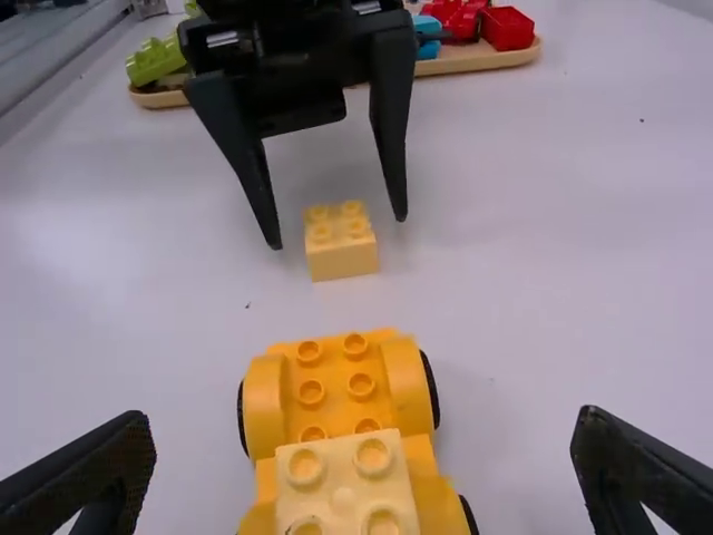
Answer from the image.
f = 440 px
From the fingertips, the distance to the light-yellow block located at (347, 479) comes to 0.6 inches.
